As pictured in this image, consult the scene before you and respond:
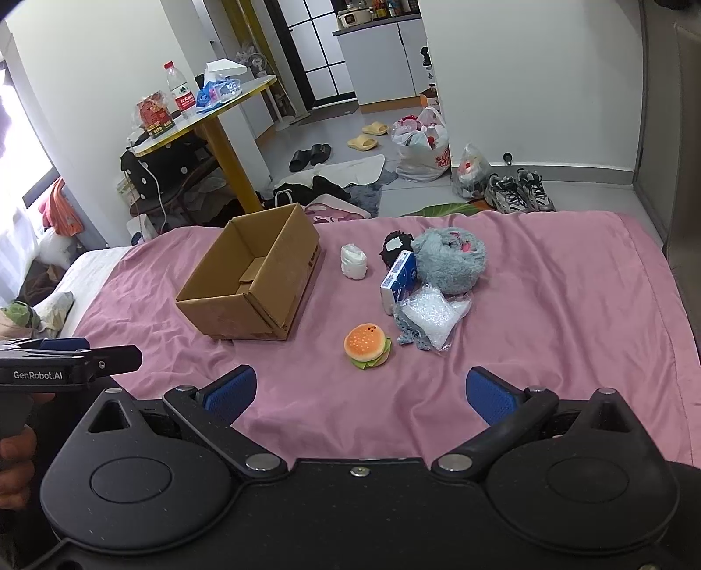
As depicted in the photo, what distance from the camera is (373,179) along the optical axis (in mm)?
1626

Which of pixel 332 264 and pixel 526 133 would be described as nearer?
pixel 332 264

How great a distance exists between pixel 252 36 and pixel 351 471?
3.581 meters

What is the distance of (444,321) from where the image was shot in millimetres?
364

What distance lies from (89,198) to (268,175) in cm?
113.9

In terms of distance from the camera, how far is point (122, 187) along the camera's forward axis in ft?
4.412

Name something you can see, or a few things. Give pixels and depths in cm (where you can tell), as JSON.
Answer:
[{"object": "grey fuzzy plush", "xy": [451, 261], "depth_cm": 38.4}, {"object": "black pouch", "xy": [397, 246]}, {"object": "burger plush", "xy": [367, 347], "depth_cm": 37.3}, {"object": "blue-and-white packet", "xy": [399, 276], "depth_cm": 41.1}, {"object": "crinkly clear plastic bag", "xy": [432, 318]}, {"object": "white roll", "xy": [354, 262], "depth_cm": 47.6}]

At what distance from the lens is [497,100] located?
3.677 ft

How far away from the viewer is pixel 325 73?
2.721 m

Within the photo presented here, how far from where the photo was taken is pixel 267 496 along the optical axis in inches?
1.85

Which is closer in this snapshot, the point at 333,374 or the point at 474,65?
the point at 333,374

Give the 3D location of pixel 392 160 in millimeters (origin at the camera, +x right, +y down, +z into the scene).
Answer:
(181, -713, 1716)

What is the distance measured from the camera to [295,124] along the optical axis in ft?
9.411

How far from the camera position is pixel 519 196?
3.621 ft

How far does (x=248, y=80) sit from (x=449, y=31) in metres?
2.175

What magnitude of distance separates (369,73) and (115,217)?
81.96 inches

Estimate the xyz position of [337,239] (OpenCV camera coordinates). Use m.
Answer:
(-0.039, -0.088, 0.573)

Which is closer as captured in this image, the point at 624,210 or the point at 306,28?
the point at 624,210
